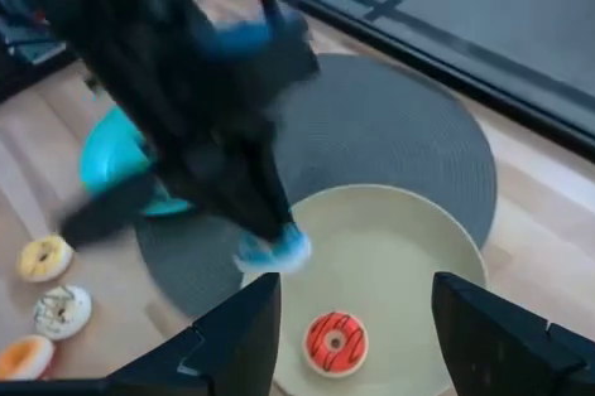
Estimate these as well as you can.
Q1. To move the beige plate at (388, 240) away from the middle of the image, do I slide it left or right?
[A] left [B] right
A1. [B] right

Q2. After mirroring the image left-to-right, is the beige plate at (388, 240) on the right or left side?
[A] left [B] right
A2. [A] left

